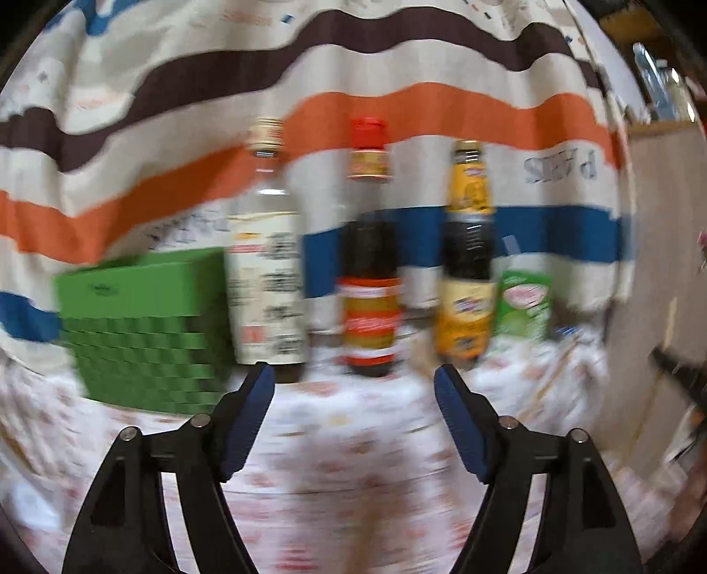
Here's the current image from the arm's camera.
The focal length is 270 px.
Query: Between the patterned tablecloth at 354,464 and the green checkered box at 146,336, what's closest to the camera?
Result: the green checkered box
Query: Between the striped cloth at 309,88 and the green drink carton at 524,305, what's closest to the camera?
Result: the striped cloth
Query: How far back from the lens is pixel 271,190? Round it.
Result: around 21 centimetres
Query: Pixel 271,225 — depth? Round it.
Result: around 22 centimetres
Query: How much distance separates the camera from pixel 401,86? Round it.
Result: around 23 centimetres
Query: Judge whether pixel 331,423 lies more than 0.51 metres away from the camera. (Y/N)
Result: N
